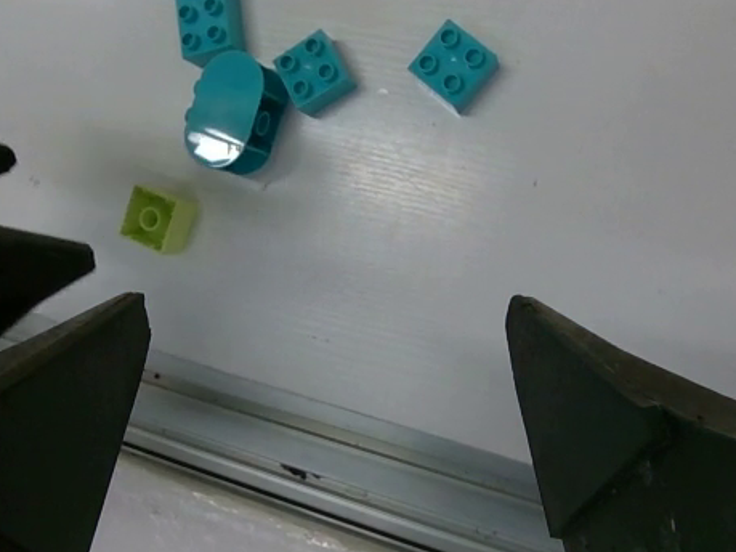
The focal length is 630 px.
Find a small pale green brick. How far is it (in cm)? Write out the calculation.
Location: (159, 220)
Opposite edges: (128, 210), (190, 231)
Apparent span = √((190 - 128)² + (231 - 210)²) = 65 px
Real span ≈ 3.7 cm
Depth = focal length · real span / apparent span = 630 · 3.7 / 65 = 35.9 cm
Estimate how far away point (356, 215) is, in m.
0.34
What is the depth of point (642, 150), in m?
0.30
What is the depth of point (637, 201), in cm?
29.6
